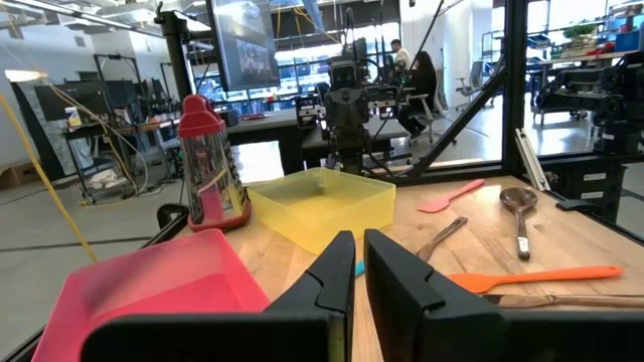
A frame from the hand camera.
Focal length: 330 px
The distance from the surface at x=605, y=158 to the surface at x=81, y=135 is 494 centimeters.
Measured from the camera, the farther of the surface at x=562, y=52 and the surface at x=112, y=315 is the surface at x=562, y=52.
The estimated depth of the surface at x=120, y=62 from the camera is 491 centimeters.
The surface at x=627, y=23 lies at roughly 354 centimeters from the camera.
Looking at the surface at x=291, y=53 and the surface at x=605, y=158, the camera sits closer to the surface at x=605, y=158.
